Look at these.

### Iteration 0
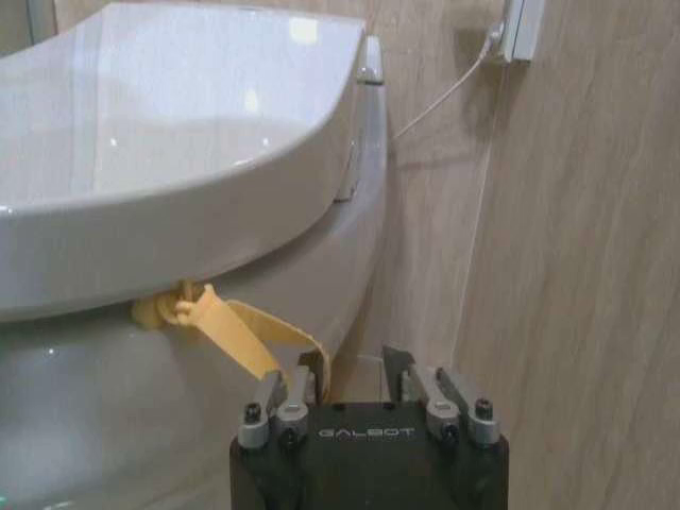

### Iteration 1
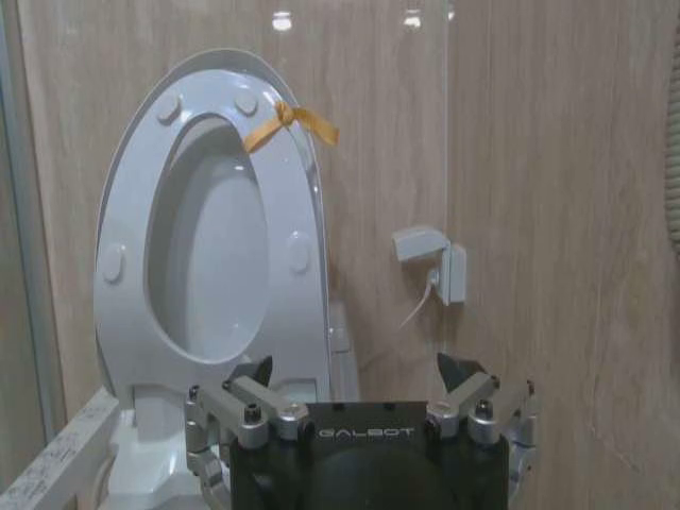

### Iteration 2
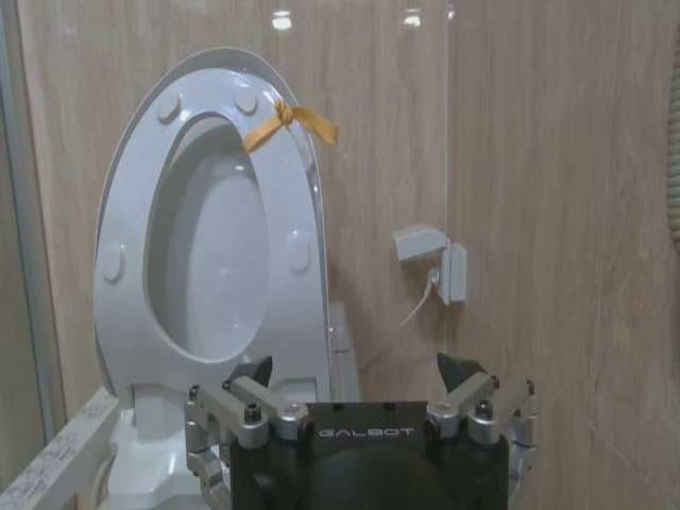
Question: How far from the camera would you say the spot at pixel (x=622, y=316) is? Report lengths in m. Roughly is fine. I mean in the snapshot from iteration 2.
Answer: around 0.34 m

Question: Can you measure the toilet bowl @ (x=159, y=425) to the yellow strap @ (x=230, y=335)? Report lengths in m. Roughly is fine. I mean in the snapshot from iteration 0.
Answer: around 0.06 m

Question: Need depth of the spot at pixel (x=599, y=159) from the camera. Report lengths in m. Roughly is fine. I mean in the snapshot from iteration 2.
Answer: around 0.36 m

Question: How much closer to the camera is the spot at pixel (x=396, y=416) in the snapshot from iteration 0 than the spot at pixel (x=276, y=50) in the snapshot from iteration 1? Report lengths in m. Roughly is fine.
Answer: 0.72 m

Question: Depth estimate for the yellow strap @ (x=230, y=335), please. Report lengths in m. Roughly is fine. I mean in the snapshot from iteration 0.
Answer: around 0.18 m

